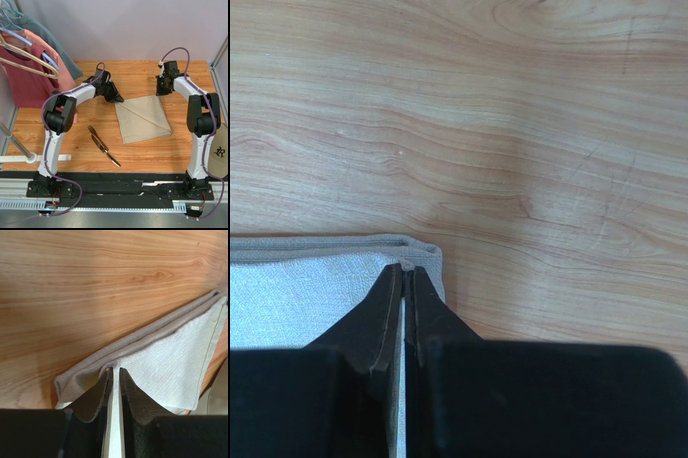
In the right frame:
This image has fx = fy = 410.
> The spot at (x=681, y=402) or the spot at (x=638, y=258): which one is nearer the camera? Tell me briefly.
The nearer one is the spot at (x=681, y=402).
> Where along the depth axis is the spot at (x=636, y=301), counting from the camera? Measure in centimeters. Tell me briefly.
The camera is 17.3 centimeters from the spot at (x=636, y=301).
> Is the spot at (x=289, y=328) nearer the camera than the spot at (x=254, y=79), or is it the reverse? Tell me briefly.
The spot at (x=254, y=79) is closer to the camera.
> Tell me the distance from the viewpoint to the spot at (x=470, y=248). Measure in centimeters. Tell me briefly.
Estimated at 16.9 centimeters.
> How far apart, point to point, are the spot at (x=562, y=106) and the spot at (x=289, y=328)? Measure in centimeters. Tell me briefly.
Close to 15.0 centimeters.
> Where along the depth axis is the spot at (x=562, y=106), counting from the camera? Measure in centimeters. Tell me briefly.
Roughly 15.1 centimeters.
> What distance is there between the spot at (x=470, y=248) and the spot at (x=638, y=258)? Measure in centimeters. Tell me briefly.
Around 6.4 centimeters, point to point.
